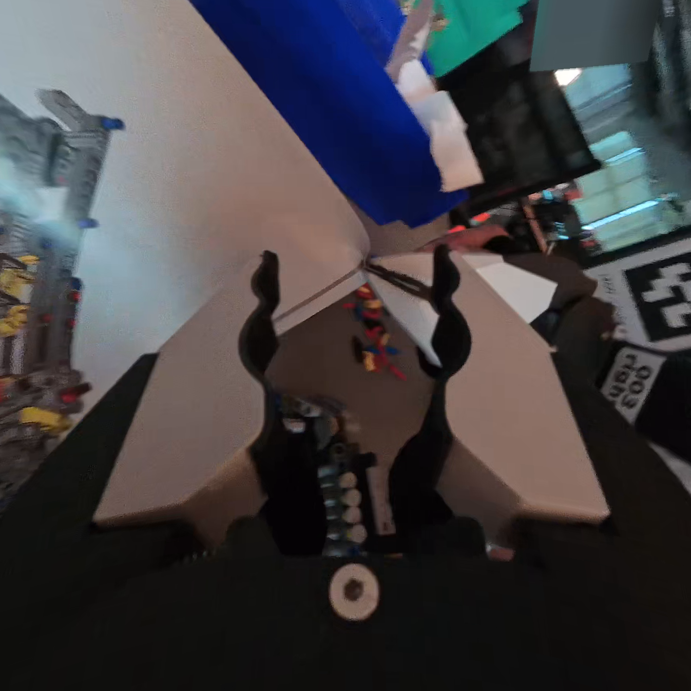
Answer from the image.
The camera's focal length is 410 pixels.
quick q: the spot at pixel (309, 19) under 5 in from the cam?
No.

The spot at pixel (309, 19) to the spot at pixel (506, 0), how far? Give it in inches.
About 42.7 in.

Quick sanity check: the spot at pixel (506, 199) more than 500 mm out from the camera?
Yes.

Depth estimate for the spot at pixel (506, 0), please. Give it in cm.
About 95.7 cm.

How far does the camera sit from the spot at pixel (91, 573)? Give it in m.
About 0.060 m.

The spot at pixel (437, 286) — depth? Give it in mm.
About 129 mm.

